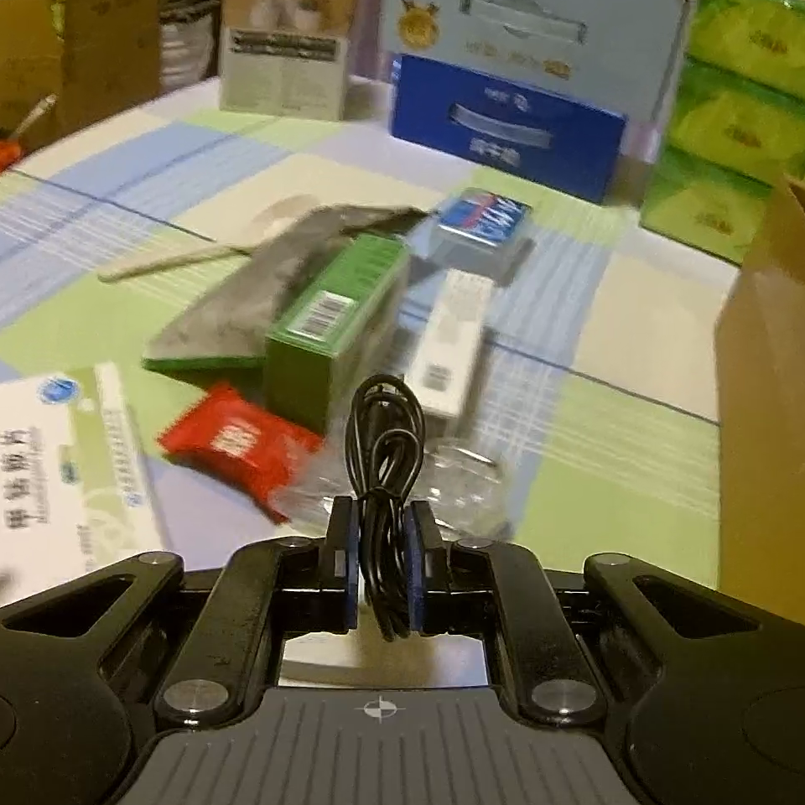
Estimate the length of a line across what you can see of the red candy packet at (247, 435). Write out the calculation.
Real size ≈ 3.4 cm
Endpoints: (222, 478), (264, 409)
Size in the image = √((264 − 222)² + (478 − 409)²) = 81 px
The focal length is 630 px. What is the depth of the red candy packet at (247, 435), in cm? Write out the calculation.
Depth = focal length × real size / size in the image = 630 × 3.4 / 81 = 26.4 cm
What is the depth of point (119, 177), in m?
0.47
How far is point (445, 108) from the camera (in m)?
0.56
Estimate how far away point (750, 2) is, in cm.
37.2
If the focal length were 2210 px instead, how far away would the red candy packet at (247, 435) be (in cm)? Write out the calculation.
Depth = focal length × real size / size in the image = 2210 × 3.4 / 81 = 92.8 cm
